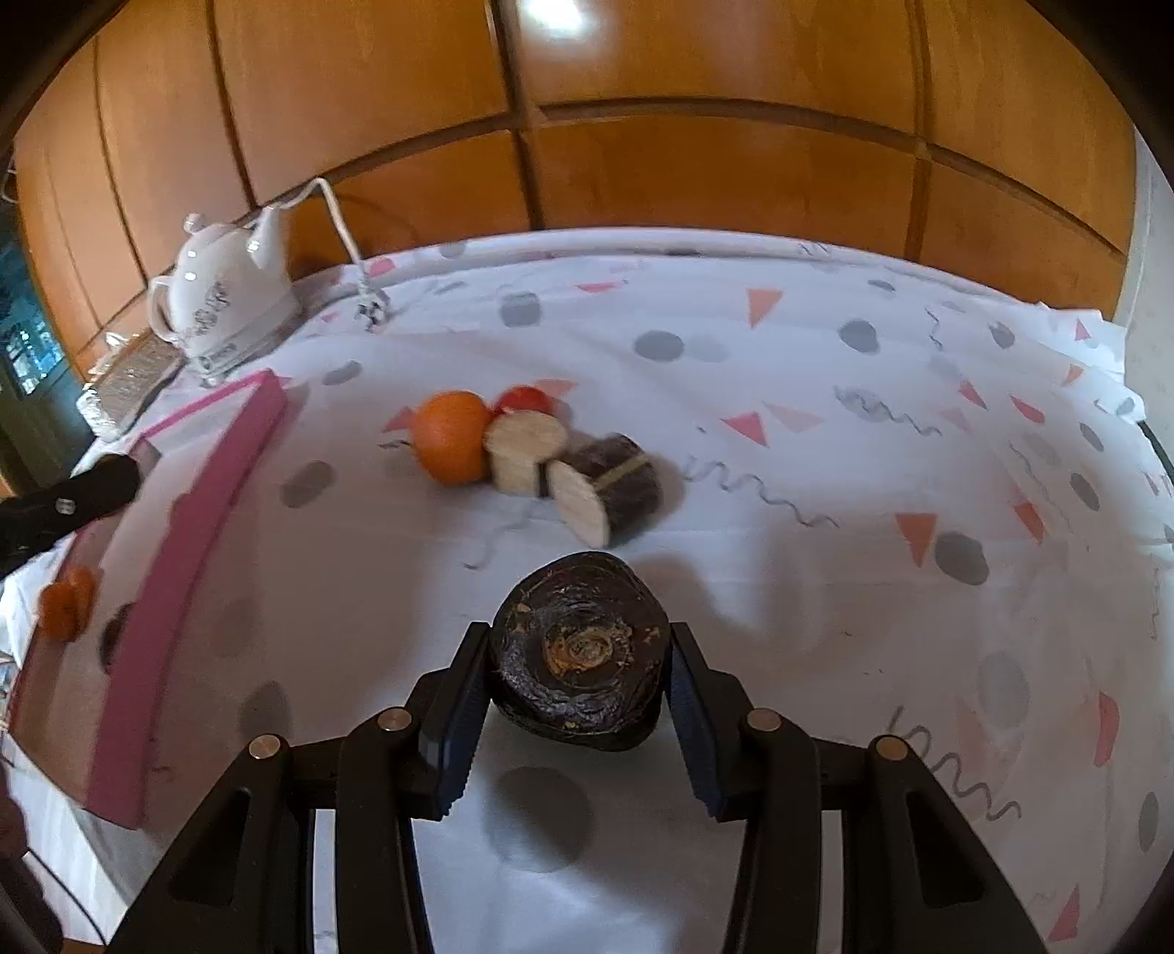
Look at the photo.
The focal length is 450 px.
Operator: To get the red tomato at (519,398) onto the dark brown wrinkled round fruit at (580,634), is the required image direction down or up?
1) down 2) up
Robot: 1) down
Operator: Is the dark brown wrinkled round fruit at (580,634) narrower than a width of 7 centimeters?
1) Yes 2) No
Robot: 1) Yes
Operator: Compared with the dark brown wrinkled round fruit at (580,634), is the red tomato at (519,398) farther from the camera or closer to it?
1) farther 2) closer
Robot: 1) farther
